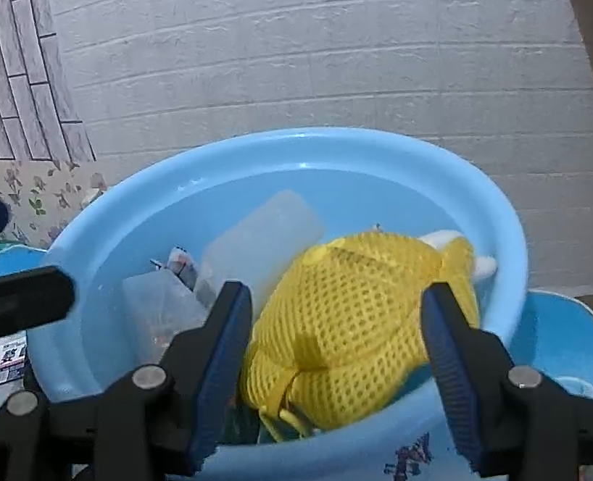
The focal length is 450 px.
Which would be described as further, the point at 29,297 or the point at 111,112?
the point at 111,112

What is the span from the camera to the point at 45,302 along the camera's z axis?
0.422 feet

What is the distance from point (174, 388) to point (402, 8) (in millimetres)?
629

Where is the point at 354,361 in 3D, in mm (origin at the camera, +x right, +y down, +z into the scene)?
(19, 43, 150)

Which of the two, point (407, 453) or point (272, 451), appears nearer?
point (272, 451)

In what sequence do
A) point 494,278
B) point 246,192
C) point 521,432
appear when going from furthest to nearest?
point 246,192
point 494,278
point 521,432

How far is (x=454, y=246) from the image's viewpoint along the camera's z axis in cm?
17.0

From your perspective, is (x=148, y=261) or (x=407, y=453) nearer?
(x=407, y=453)

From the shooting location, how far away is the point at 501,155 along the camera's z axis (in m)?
0.669

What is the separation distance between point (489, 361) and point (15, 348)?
30.6cm

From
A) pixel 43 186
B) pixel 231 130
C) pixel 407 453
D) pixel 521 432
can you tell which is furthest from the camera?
pixel 43 186

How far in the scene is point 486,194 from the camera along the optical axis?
8.53 inches

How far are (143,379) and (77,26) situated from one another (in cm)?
84.0

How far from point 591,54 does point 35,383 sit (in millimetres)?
769

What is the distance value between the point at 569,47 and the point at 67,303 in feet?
2.278

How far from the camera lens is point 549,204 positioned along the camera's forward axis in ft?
2.301

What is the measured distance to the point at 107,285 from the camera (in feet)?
0.837

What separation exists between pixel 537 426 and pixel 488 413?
1.0 centimetres

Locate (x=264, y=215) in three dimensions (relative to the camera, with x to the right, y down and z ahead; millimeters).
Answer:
(-15, -12, 210)

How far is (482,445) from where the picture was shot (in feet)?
0.219

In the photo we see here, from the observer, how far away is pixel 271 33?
25.03 inches

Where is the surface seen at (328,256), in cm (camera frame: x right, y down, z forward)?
(1.2, 0.6, 17.4)

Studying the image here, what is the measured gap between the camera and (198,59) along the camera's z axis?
2.267ft
